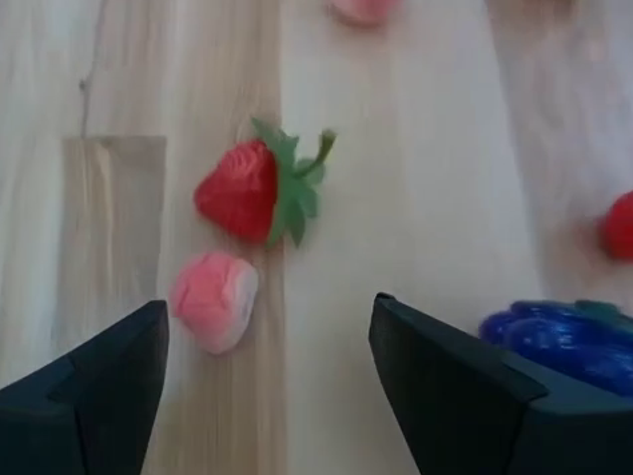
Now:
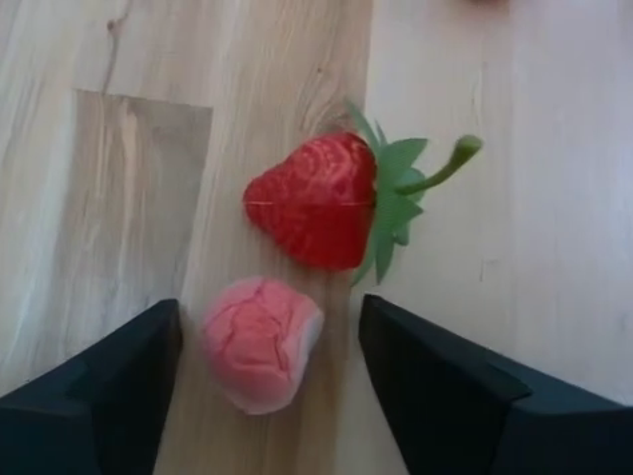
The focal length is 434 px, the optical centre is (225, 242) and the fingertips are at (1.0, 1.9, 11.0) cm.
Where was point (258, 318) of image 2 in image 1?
[204, 276]
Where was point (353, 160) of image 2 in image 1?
[258, 159]
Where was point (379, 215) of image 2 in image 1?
[281, 195]
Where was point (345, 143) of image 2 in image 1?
[253, 147]
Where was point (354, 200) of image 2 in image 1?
[262, 186]
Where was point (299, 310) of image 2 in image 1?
[234, 267]
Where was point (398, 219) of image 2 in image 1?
[298, 196]
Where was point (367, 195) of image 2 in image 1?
[271, 182]
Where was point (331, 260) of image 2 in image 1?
[254, 232]
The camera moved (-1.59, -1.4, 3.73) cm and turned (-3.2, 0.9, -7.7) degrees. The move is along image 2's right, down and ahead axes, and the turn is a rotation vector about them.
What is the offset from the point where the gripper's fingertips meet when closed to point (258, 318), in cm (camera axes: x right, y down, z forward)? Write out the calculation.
In image 1: (204, 276)
Lens distortion: small
Without the rotation = (204, 276) rotated by (3.2, -0.9, 7.7) degrees = (195, 248)
Disparity in y = 248 - 318 = -70 px
Pixels from centre = 248 - 242 = 6 px
Depth = (focal length * move down - pixels from centre * move ahead) / disparity = (434 * (-1.4) - 6 * 3.73) / (-70) = (-607.6 - 22.38) / (-70) = -629.98 / (-70) = 9.0 cm
Right of the camera = (x - centre x) * depth / focal length = (258 - 225) * 9.0 / 434 = 0.7 cm
Down from the camera = (y - centre y) * depth / focal length = (318 - 242) * 9.0 / 434 = 1.6 cm
From the fingertips = (right, down, depth) - fingertips = (0.7, 1.6, 9.0) - (1.0, 1.9, 11.0) = (-0.3, -0.3, -2.0) cm
Would the fingertips close on that exact spot? yes
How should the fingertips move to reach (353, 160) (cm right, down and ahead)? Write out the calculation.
In image 1: (258, 159)
Lens distortion: small
Without the rotation = (258, 159) rotated by (3.2, -0.9, 7.7) degrees = (264, 139)
Disparity in x = 264 - 353 = -89 px
Pixels from centre = 264 - 225 = 39 px
Depth = (focal length * move right - pixels from centre * move ahead) / disparity = (434 * (-1.59) - 39 * 3.73) / (-89) = (-690.06 - 145.47) / (-89) = -835.53 / (-89) = 9.4 cm
Right of the camera = (x - centre x) * depth / focal length = (353 - 225) * 9.4 / 434 = 2.8 cm
Down from the camera = (y - centre y) * depth / focal length = (160 - 242) * 9.4 / 434 = -1.8 cm
From the fingertips = (right, down, depth) - fingertips = (2.8, -1.8, 9.4) - (1.0, 1.9, 11.0) = (1.8, -3.7, -1.6) cm
Would the fingertips close on that exact spot? no
